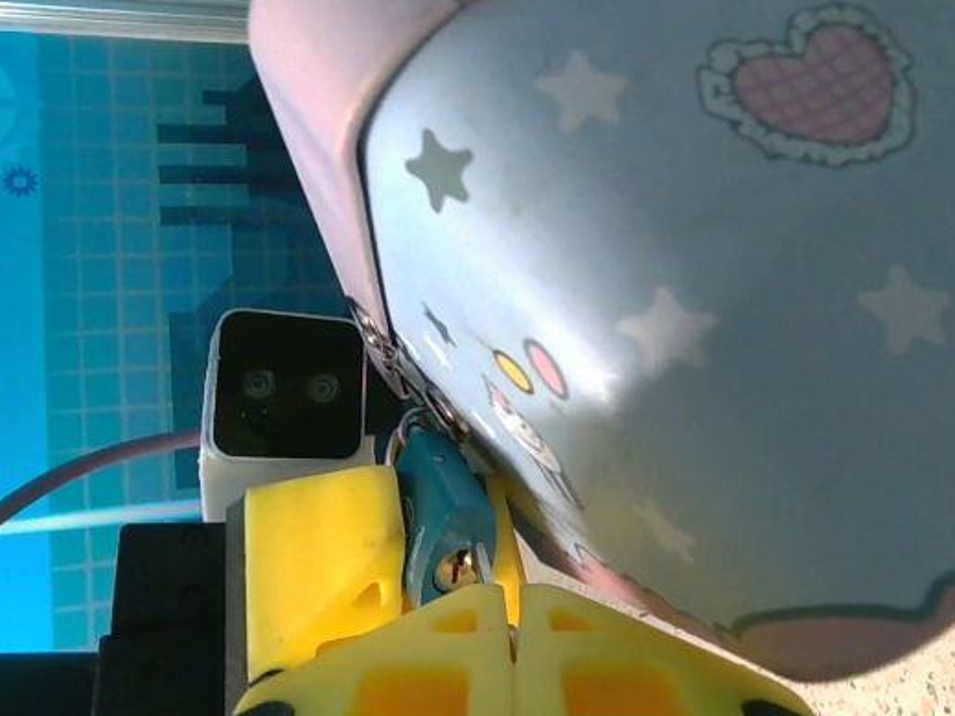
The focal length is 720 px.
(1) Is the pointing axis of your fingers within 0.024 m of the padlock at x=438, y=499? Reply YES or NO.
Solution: YES
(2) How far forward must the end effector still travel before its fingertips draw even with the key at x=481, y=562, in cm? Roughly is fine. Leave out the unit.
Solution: 2
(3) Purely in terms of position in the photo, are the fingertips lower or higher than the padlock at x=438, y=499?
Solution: lower
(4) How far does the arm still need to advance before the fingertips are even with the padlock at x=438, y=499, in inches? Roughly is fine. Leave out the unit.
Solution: 1
